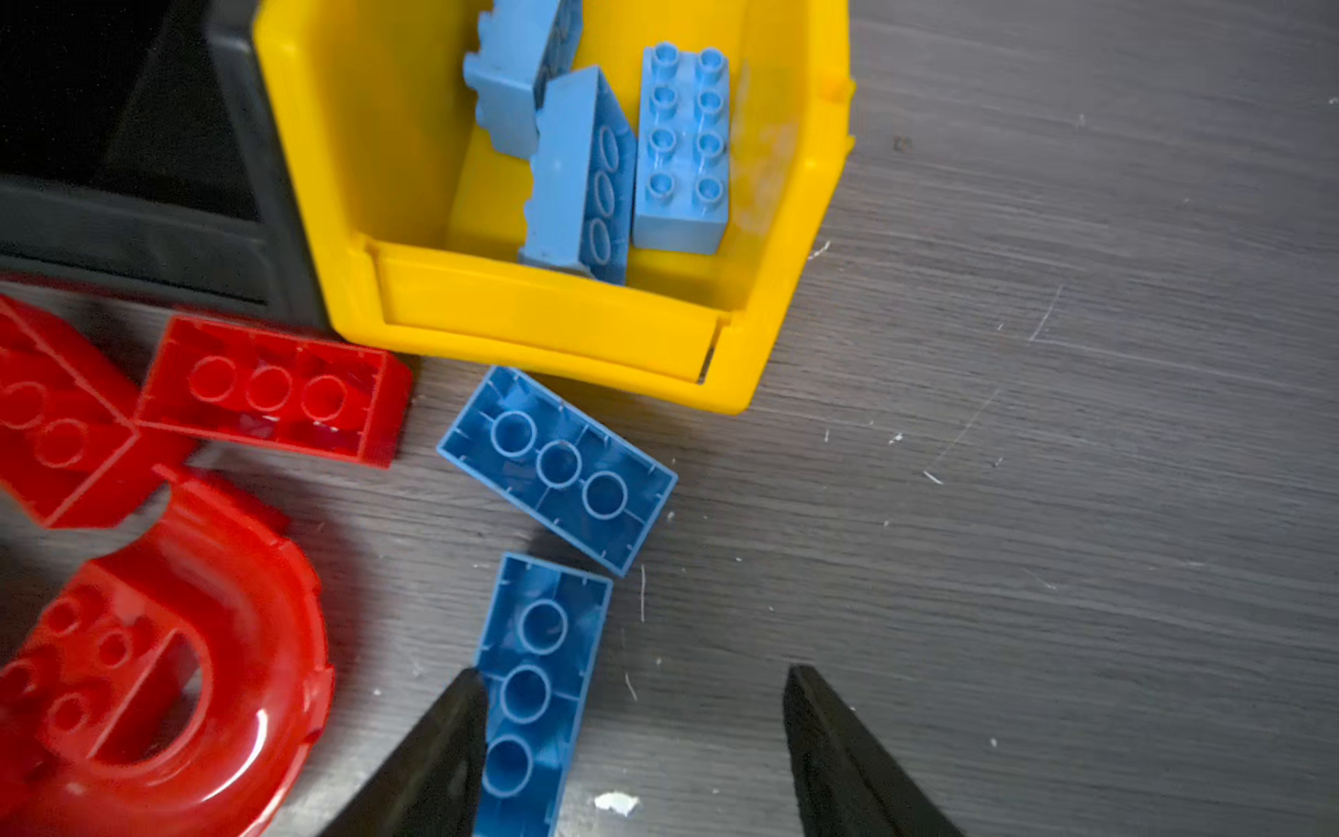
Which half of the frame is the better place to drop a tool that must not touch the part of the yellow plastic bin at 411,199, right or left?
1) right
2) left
1

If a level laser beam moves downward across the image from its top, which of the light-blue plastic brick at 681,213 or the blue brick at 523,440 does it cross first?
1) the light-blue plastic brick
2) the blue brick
1

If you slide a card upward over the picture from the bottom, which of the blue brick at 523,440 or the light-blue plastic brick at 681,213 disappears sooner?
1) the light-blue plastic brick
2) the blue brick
2

